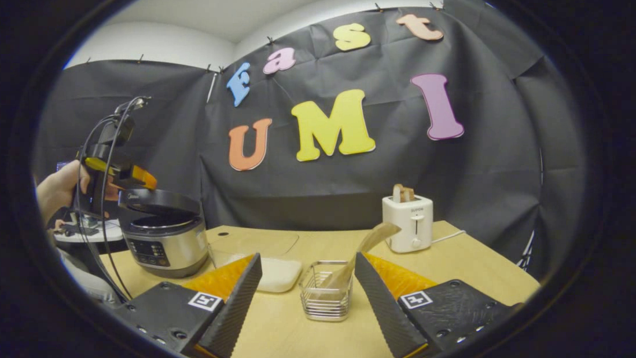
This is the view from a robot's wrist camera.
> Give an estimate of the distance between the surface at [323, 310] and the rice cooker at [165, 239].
About 38.3 centimeters
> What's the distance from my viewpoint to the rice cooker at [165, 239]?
About 31.2 centimeters
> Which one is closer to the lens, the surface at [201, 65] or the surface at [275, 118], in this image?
The surface at [275, 118]
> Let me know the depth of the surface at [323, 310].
About 22.6 centimeters
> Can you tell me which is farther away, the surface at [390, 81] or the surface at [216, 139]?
The surface at [216, 139]
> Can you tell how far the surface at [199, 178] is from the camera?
About 112.4 centimeters
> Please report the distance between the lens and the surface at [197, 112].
About 111.4 centimeters
